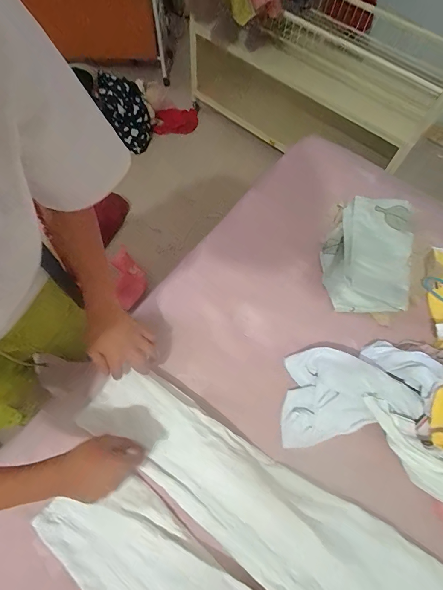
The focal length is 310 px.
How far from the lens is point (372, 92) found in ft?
3.982

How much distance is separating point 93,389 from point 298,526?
17.86 inches

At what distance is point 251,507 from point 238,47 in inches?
72.16

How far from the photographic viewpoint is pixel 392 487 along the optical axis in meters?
0.568

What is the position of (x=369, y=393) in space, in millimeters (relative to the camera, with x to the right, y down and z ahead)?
(285, 191, 600)

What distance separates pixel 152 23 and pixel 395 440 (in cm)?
224.5

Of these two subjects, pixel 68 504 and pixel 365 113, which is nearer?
pixel 68 504

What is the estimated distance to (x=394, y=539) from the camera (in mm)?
541

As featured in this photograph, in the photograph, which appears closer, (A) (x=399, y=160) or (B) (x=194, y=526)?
(B) (x=194, y=526)

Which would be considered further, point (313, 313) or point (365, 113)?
point (365, 113)

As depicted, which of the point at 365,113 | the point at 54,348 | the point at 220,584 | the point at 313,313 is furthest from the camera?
the point at 365,113

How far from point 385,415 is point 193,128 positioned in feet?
6.245

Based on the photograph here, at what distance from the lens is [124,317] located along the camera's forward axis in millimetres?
550

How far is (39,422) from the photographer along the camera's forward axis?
59.0 centimetres

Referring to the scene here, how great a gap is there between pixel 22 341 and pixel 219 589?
55.3 centimetres

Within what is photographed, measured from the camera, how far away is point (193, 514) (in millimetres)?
550

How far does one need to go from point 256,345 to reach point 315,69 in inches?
50.75

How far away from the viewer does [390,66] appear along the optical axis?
109.4 cm

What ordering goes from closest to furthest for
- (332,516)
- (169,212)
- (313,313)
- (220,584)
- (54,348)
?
(220,584)
(332,516)
(54,348)
(313,313)
(169,212)

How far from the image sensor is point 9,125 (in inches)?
9.07

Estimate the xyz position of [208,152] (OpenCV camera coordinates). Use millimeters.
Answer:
(-76, -806, 1753)

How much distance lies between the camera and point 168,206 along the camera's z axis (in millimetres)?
1625

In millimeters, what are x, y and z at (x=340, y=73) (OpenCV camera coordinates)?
(482, -900, 1259)
